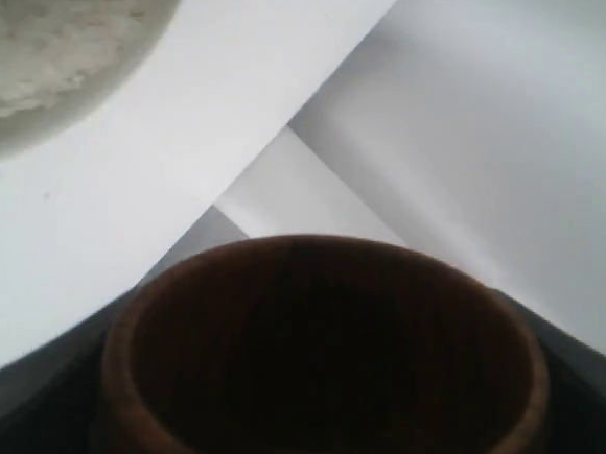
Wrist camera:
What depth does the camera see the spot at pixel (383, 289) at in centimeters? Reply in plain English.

Somewhere near 12.1 cm.

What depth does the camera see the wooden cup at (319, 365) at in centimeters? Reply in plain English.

Somewhere near 12.6 cm.

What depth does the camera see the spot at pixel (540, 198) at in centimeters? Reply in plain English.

Somewhere near 37.3 cm.

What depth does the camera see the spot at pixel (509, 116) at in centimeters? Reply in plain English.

Somewhere near 39.3 cm.

